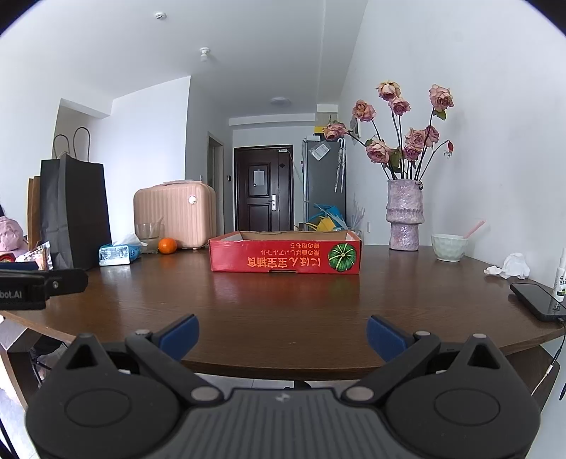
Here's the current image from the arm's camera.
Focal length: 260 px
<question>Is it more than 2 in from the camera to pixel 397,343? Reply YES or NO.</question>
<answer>YES</answer>
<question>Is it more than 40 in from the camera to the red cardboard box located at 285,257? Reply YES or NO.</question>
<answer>NO</answer>
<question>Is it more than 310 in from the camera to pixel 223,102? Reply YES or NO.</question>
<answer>NO</answer>
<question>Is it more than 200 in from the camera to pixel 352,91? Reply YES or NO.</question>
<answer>NO</answer>
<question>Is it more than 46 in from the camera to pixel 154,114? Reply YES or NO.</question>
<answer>YES</answer>
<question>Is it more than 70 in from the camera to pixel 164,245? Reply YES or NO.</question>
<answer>NO</answer>
